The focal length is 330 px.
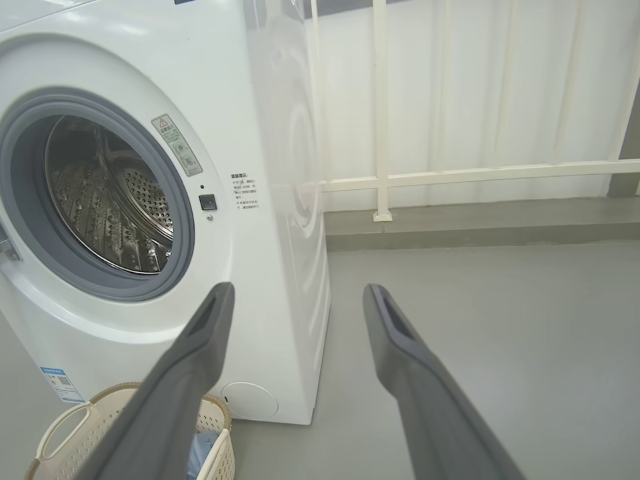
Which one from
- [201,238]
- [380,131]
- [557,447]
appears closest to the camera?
[201,238]

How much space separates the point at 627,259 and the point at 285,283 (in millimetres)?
1083

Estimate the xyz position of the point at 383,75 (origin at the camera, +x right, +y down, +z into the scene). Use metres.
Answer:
(0.190, -0.498, 1.017)

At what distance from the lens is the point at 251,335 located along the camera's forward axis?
1.669 feet

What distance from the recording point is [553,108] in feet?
3.481

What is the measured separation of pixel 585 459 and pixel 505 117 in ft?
3.053

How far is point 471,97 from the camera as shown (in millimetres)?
1073

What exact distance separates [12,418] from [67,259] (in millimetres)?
457

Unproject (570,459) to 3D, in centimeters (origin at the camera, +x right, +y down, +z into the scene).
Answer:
(39.1, 34.3, 53.2)

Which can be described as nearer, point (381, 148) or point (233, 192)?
point (233, 192)

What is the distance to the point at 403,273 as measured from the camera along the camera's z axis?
1.057m

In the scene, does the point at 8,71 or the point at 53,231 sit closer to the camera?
the point at 8,71

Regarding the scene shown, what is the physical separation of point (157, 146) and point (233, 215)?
0.435ft

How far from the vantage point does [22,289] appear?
52.7cm

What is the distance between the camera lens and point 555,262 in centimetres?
103.7

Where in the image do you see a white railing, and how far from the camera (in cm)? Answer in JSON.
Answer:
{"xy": [516, 171], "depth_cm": 112.2}

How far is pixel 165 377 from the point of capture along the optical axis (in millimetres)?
66

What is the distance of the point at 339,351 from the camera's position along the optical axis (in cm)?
77.5
